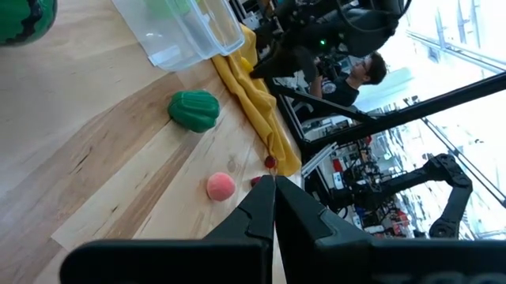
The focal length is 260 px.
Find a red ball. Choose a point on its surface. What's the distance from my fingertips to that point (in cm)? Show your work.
Where the fingertips would meet: at (278, 189), depth ~ 11.0 cm
Red ball: at (220, 182), depth ~ 30.2 cm
Ahead = object depth - fingertip depth = 30.2 - 11.0 = 19.2 cm
Right of the fingertips ~ -5.1 cm
Down from the fingertips ~ 2.6 cm
Straight-line distance = sqrt(ahead**2 + right**2 + down**2) = sqrt(19.2**2 + (-5.1)**2 + 2.6**2) = 20.0 cm
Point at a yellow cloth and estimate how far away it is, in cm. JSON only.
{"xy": [232, 65], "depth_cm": 47.6}
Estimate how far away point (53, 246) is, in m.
0.149
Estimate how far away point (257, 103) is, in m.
0.532
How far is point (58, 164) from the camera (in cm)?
16.6
